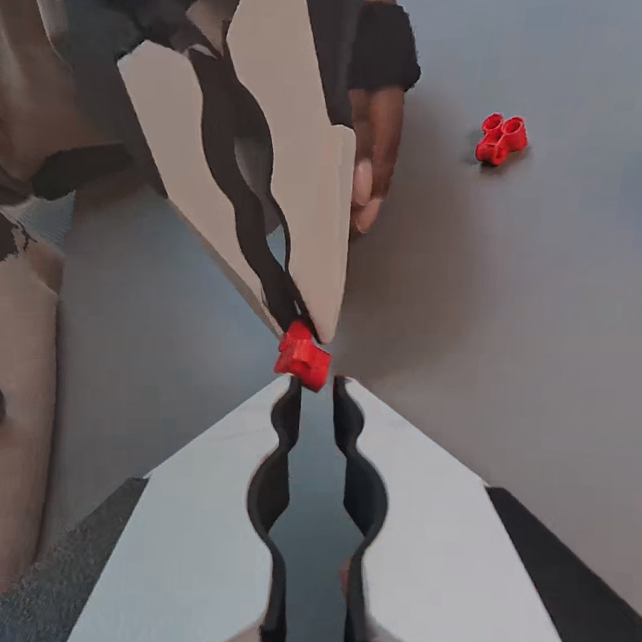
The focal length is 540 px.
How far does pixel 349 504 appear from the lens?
0.11 metres

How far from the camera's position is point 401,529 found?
0.08 meters

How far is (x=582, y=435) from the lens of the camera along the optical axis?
0.14 metres

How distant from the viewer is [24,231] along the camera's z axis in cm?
33.0

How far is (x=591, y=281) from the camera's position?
0.543 feet

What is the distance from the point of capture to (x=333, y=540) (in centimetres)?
16.1
